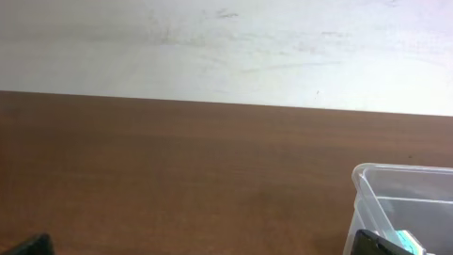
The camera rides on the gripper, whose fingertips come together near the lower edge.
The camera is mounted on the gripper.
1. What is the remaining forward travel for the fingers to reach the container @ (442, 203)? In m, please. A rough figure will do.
Close to 0.15 m.
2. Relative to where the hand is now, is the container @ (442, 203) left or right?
Right, that's it.
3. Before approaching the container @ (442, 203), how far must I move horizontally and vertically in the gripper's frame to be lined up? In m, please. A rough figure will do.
You'd move 0.21 m to the right and 0.10 m down.
